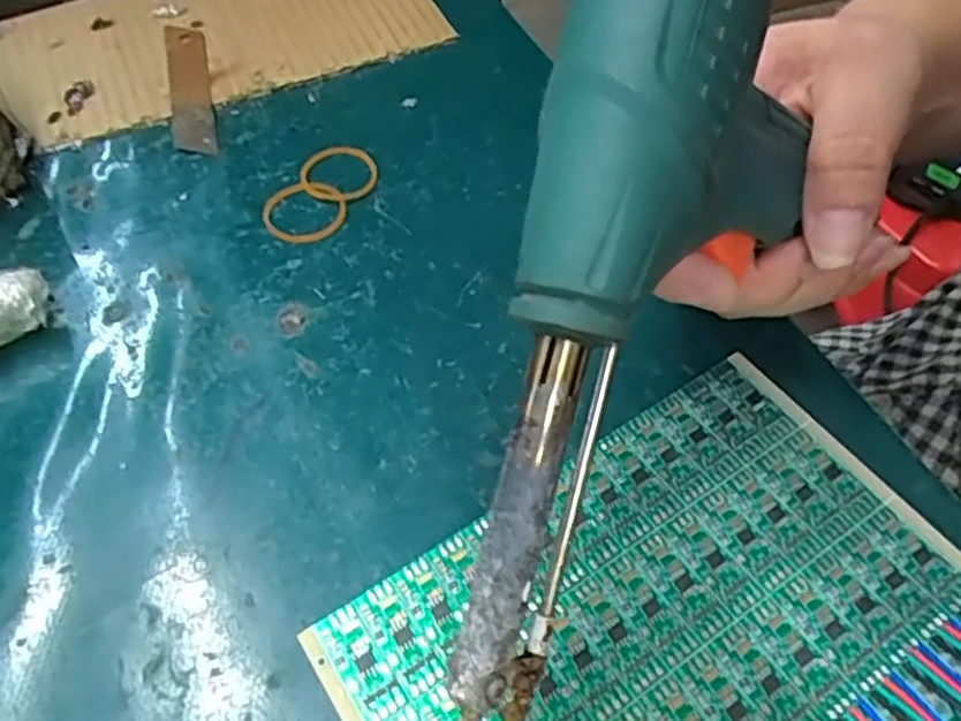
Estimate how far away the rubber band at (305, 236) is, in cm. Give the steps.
Opposite edges: (261, 213), (347, 213)
True size ≈ 3.4 cm
Size in the image = 347 - 261 = 86 px
Focal length ≈ 790 px
Depth = focal length × true size / size in the image = 790 × 3.4 / 86 = 31.2 cm
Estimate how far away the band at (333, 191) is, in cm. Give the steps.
Opposite edges: (299, 173), (378, 173)
True size ≈ 3.3 cm
Size in the image = 378 - 299 = 79 px
Depth = focal length × true size / size in the image = 790 × 3.3 / 79 = 33.0 cm
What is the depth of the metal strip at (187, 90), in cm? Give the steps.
Opposite edges: (182, 27), (195, 152)
True size ≈ 5.7 cm
Size in the image = √((195 - 182)² + (152 - 27)²) = 126 px
Depth = focal length × true size / size in the image = 790 × 5.7 / 126 = 35.7 cm
